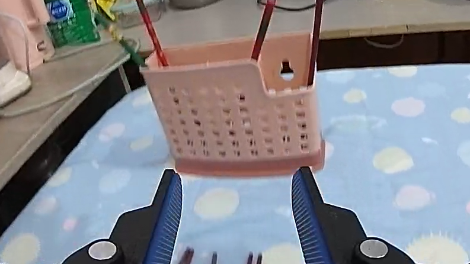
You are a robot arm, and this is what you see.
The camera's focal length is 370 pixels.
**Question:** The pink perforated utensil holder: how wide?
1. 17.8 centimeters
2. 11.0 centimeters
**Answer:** 1. 17.8 centimeters

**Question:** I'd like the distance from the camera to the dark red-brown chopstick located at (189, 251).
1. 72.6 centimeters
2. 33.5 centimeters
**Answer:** 2. 33.5 centimeters

